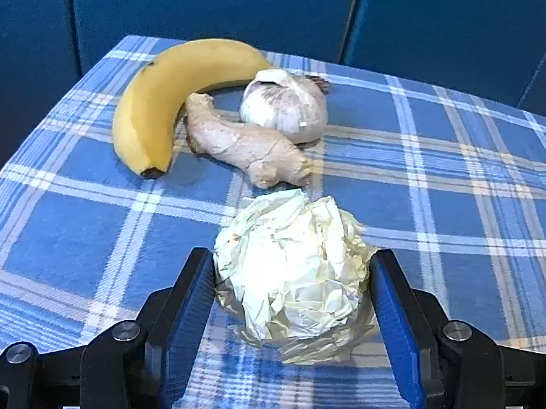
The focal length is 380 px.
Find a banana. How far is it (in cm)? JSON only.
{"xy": [206, 64], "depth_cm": 24.7}
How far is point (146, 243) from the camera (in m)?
0.170
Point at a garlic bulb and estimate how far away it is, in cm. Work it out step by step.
Position in the image: (285, 103)
Opposite edges: (242, 95), (327, 115)
Apparent span = √((327 - 242)² + (115 - 95)²) = 87 px
True span ≈ 5.3 cm
Distance = focal length × true span / apparent span = 380 × 5.3 / 87 = 23.1 cm
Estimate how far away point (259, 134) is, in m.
0.207
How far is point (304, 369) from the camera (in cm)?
13.8
